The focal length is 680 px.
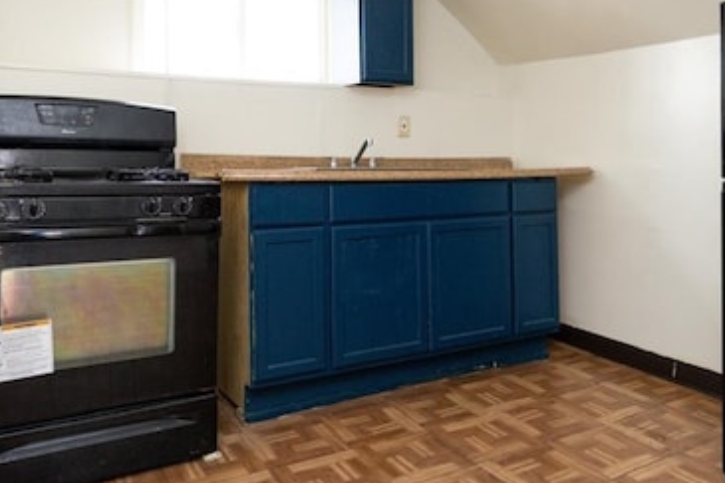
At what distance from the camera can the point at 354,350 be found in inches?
110

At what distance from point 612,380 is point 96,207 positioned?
7.45 feet

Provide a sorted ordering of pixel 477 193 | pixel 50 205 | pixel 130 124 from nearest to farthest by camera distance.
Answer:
pixel 50 205 < pixel 130 124 < pixel 477 193

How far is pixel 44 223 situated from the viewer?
207 centimetres

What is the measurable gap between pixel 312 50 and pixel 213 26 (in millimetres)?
531

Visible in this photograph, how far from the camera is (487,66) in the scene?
3878 millimetres

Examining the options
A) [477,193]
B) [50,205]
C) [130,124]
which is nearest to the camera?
[50,205]

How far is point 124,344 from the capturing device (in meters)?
2.22

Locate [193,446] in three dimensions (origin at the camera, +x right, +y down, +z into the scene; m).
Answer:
(-0.55, 0.66, 2.34)

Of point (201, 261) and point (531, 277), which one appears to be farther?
point (531, 277)

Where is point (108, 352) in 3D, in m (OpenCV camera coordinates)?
(-0.78, 0.33, 2.19)

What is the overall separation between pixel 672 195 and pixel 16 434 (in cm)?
265

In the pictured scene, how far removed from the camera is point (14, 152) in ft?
7.86

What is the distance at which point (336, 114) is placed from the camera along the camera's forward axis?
3413 mm

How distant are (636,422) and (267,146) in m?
1.99

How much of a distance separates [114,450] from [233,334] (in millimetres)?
690

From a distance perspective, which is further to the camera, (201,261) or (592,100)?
(592,100)

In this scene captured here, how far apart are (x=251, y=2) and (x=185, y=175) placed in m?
1.21

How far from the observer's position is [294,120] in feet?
10.8

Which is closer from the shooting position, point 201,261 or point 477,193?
point 201,261

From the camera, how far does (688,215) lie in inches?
114

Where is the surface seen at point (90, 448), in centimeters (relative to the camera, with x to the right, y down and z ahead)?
(-82, 62, 219)

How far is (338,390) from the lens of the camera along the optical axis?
2861mm
